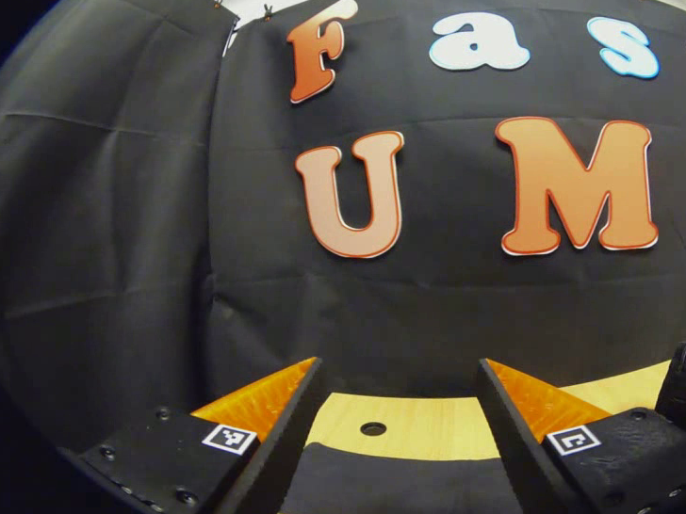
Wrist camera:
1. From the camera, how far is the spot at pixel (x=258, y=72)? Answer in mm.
about 732 millimeters
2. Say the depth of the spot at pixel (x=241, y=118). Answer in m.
about 0.748 meters
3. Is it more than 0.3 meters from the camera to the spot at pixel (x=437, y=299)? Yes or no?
yes
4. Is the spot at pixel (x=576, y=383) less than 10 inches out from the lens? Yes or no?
no
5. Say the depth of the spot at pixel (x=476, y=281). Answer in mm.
about 576 millimeters
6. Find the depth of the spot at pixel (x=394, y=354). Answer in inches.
about 27.1 inches
